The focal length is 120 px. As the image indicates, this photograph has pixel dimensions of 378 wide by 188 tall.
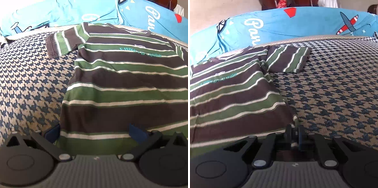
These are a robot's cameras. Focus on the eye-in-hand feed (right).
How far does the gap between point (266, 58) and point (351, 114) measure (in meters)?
0.301

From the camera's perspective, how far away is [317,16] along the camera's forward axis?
476 mm

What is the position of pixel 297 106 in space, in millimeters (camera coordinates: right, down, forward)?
(23, 22, 211)

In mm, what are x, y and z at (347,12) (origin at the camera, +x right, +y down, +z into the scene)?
(326, -444, 469)

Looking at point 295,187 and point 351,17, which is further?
point 351,17

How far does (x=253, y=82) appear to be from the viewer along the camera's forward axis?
272 mm

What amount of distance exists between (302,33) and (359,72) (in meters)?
0.339

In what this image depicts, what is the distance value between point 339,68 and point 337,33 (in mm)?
346

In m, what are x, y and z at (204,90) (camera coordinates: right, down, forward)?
(-0.234, -0.012, 0.298)

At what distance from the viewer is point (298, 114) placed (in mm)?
196

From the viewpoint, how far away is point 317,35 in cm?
50.9

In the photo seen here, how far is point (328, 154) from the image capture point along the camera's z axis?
6.0 centimetres

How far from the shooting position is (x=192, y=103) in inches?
10.49

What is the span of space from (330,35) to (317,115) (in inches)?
18.92

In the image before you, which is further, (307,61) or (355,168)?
(307,61)

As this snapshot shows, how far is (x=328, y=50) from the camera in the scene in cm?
38.6

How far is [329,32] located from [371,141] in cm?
54.1

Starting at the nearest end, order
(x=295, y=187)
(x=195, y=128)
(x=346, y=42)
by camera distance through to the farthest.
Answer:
(x=295, y=187) < (x=195, y=128) < (x=346, y=42)

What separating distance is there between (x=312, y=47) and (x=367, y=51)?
0.720ft

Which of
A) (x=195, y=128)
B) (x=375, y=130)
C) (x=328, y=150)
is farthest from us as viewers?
(x=195, y=128)

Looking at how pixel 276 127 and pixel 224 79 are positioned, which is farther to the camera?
pixel 224 79

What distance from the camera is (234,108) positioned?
8.75 inches

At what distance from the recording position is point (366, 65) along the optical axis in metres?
0.291
